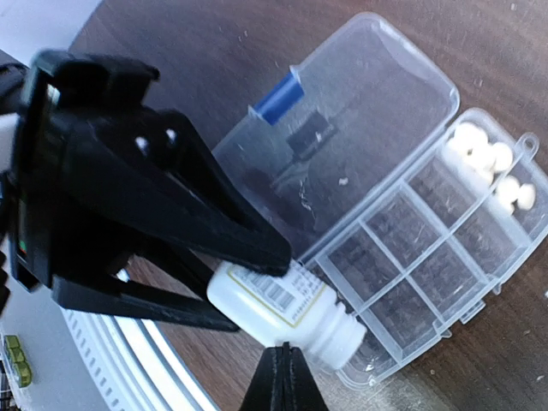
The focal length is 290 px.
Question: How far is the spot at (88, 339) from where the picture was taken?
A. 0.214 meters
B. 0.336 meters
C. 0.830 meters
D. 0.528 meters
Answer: A.

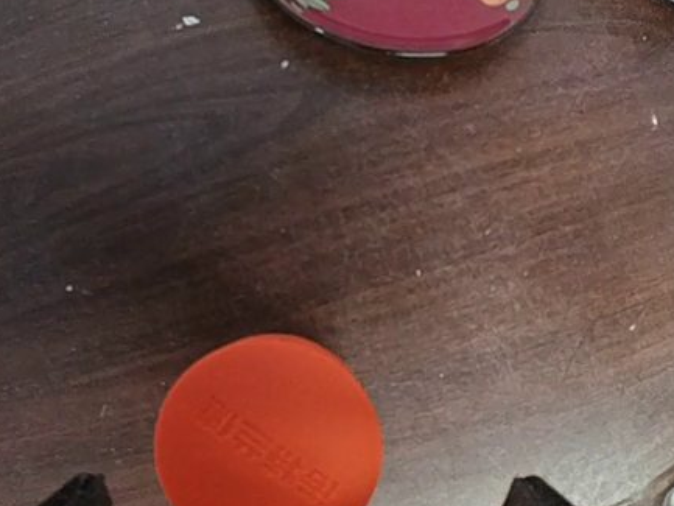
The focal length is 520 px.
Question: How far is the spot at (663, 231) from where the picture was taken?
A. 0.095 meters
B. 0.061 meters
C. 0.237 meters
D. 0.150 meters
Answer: C.

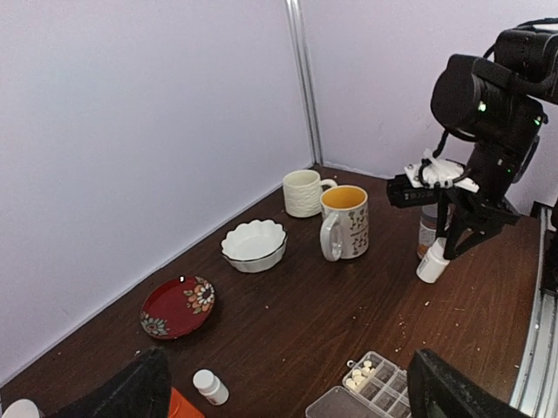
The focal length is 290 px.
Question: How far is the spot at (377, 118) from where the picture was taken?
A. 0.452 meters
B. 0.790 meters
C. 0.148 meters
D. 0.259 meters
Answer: B.

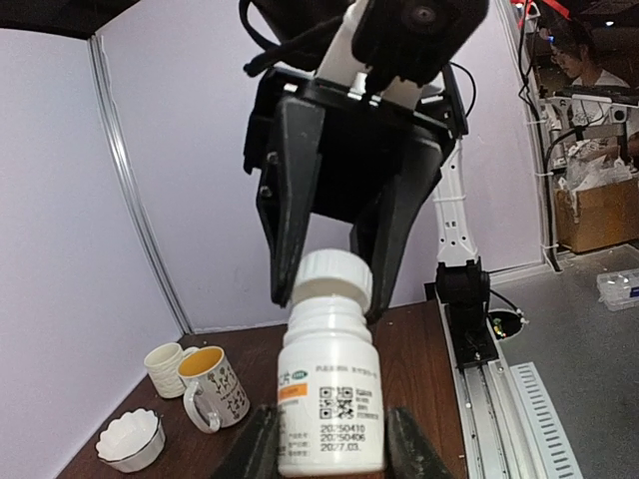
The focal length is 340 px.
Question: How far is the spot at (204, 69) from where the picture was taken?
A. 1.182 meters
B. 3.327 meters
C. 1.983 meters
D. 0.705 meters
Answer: D.

